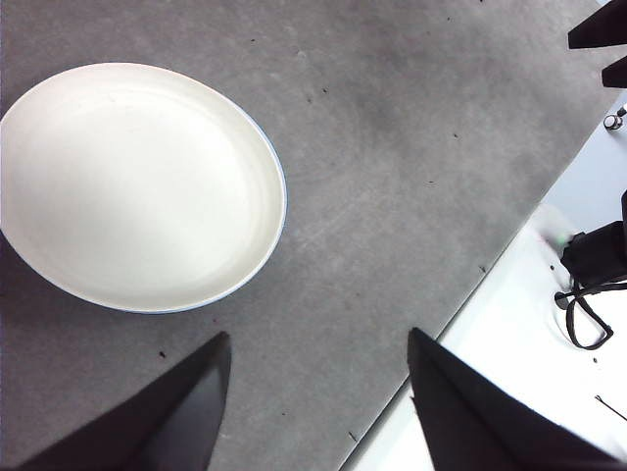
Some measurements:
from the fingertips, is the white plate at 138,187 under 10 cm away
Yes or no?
no
